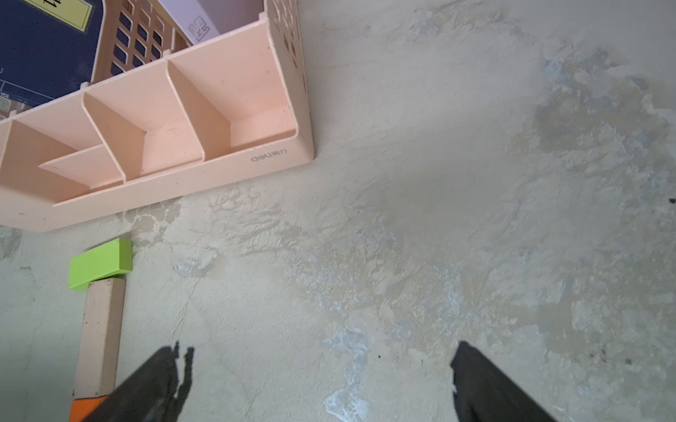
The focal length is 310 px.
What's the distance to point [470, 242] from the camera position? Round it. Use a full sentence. The range from the camera to point [470, 242] is 9 inches.
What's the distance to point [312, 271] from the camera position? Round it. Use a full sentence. The range from the camera to point [312, 271] is 10 inches.
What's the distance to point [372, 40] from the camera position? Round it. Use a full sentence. The range from the camera to point [372, 40] is 12 inches.
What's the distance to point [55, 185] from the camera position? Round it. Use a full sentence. The range from the camera to point [55, 185] is 11 inches.
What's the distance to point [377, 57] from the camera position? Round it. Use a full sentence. The range from the camera to point [377, 57] is 11 inches.
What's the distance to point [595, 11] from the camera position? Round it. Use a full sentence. The range from the camera to point [595, 11] is 10 inches.
